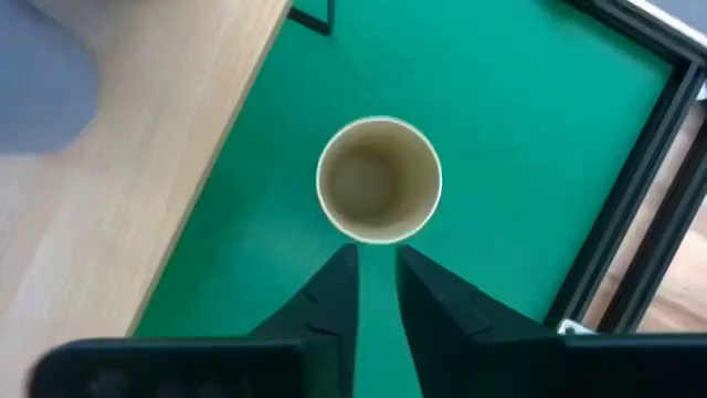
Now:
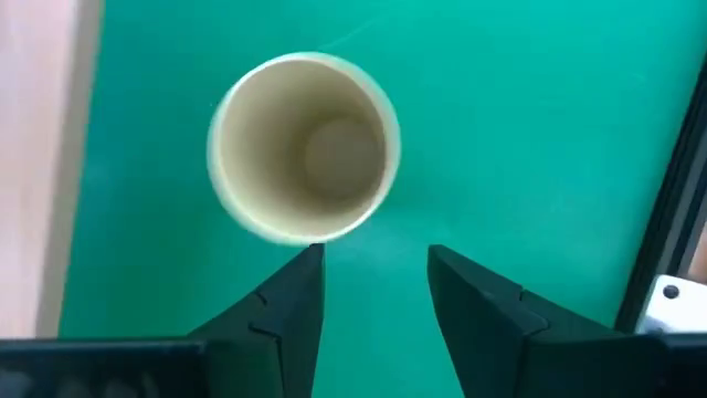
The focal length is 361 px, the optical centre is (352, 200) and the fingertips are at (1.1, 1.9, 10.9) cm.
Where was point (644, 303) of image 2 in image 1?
[556, 328]
